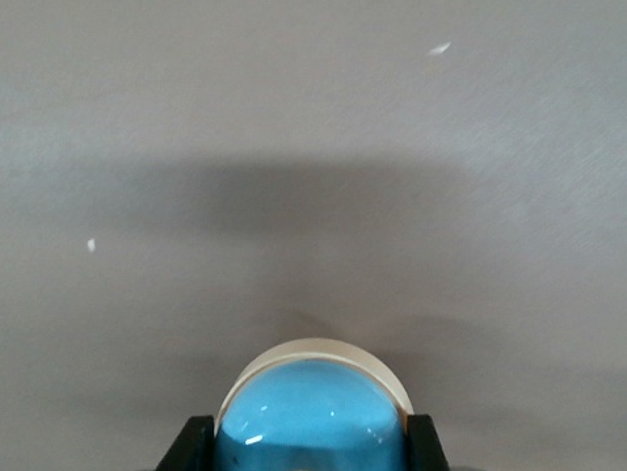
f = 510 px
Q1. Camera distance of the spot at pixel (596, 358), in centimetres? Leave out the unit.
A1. 19.2

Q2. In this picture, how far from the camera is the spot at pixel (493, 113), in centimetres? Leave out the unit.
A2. 19.0

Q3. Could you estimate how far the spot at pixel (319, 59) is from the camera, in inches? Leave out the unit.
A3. 7.9

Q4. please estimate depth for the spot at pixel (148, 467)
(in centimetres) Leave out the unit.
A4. 23.4

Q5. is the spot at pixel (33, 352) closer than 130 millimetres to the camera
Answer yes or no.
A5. No.

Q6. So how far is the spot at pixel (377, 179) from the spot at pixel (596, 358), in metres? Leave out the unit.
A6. 0.112

